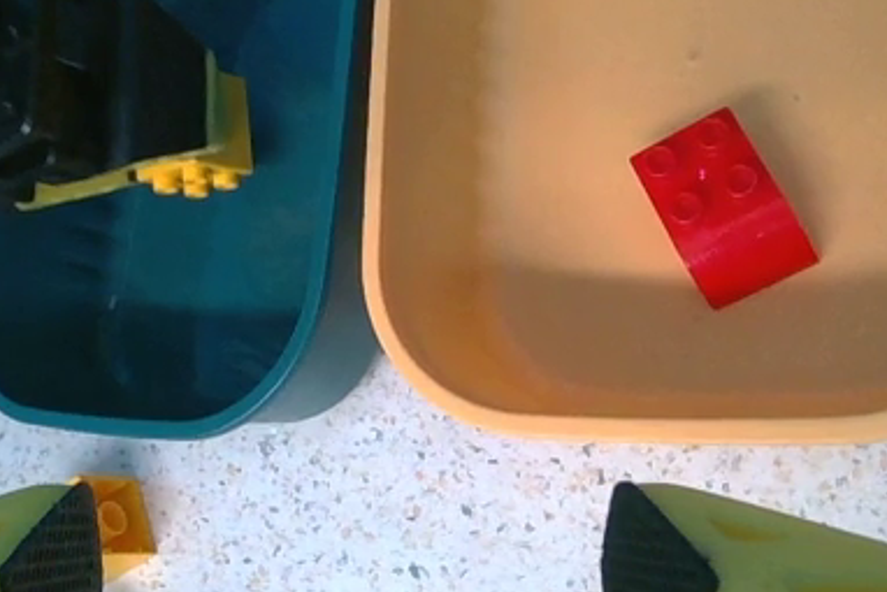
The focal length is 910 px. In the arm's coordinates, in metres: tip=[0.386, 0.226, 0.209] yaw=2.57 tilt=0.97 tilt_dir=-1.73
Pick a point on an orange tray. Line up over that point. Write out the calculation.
Orange tray: at (409, 91)
Where the gripper would land: (718, 552)
Offset right in the picture ≈ -0.059 m
Offset up in the picture ≈ 0.134 m
Picture right, in the arm's axes = (cos(yaw), sin(yaw)) = (cos(2.57), sin(2.57)) = (-0.841, 0.541)
Picture up, in the arm's axes = (-sin(yaw), cos(yaw)) = (-0.541, -0.841)
Move = offset right × picture right + offset up × picture up = -0.059 × (-0.841, 0.541) + 0.134 × (-0.541, -0.841) = (-0.023, -0.145) m
Target = tip + move = (0.386, 0.226) + (-0.023, -0.145) = (0.363, 0.081) m
Length of the move = √((-0.023)² + (-0.145)²) = 0.147 m
Lined up before moving (within 0.02 m)? 0.147 ≥ 0.02, so no
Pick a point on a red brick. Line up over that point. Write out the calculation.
Red brick: at (723, 207)
Where the gripper would land: (718, 552)
Offset right in the picture ≈ 0.021 m
Offset up in the picture ≈ 0.088 m
Picture right, in the arm's axes = (cos(yaw), sin(yaw)) = (cos(2.57), sin(2.57)) = (-0.841, 0.541)
Picture up, in the arm's axes = (-sin(yaw), cos(yaw)) = (-0.541, -0.841)
Move = offset right × picture right + offset up × picture up = 0.021 × (-0.841, 0.541) + 0.088 × (-0.541, -0.841) = (-0.065, -0.063) m
Target = tip + move = (0.386, 0.226) + (-0.065, -0.063) = (0.321, 0.163) m
Length of the move = √((-0.065)² + (-0.063)²) = 0.091 m
Lined up before moving (within 0.02 m)? 0.091 ≥ 0.02, so no
